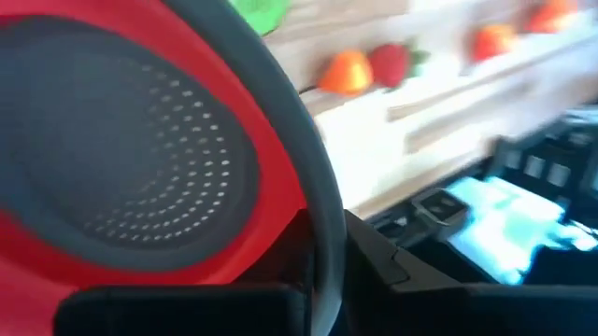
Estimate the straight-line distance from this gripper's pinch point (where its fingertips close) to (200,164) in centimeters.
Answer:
6.1

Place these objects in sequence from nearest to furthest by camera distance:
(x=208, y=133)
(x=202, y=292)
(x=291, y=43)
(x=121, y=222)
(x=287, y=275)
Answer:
(x=202, y=292), (x=287, y=275), (x=208, y=133), (x=121, y=222), (x=291, y=43)

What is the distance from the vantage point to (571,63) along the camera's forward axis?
0.384m

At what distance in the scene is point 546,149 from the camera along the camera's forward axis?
0.580 metres

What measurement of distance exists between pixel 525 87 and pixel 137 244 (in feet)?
1.405

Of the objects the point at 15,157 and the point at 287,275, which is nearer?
the point at 287,275

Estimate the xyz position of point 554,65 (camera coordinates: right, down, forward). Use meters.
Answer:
(0.312, -0.129, 0.368)

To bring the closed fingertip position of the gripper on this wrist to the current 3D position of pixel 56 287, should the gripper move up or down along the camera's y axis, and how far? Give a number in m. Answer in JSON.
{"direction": "down", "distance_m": 0.039}

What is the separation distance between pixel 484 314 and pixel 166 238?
0.468ft

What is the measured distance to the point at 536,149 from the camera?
0.595 metres

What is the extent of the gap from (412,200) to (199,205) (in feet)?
0.820

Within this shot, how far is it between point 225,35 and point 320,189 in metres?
0.043

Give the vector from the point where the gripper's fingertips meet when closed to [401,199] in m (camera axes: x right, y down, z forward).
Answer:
(0.098, 0.012, 0.217)

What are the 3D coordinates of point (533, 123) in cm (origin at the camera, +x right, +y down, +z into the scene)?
(31.6, -6.4, 40.5)

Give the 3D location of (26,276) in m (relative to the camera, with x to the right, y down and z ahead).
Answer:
(-0.132, 0.051, 0.144)

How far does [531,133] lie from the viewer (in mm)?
411

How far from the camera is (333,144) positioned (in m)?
0.249

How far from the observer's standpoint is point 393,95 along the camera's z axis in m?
0.259

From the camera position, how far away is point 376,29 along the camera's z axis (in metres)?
0.223

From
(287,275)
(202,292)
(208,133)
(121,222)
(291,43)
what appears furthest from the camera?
(291,43)

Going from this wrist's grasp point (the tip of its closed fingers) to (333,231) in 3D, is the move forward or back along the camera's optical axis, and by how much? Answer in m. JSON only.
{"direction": "back", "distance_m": 0.028}

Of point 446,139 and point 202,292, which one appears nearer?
point 202,292

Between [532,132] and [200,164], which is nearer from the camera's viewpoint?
[200,164]

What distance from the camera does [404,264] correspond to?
0.217 ft

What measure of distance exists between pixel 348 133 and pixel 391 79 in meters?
0.055

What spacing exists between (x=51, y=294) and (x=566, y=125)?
622 mm

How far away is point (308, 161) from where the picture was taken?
0.249ft
